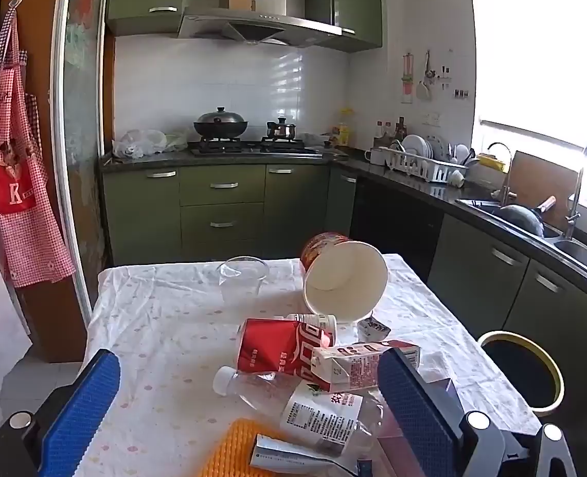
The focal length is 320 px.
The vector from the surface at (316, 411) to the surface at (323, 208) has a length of 170 cm.
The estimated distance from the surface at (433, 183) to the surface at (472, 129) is 45 cm.
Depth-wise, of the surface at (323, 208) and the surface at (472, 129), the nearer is the surface at (472, 129).
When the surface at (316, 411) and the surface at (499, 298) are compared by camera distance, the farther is the surface at (499, 298).
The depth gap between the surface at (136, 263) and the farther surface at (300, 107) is 59 cm.
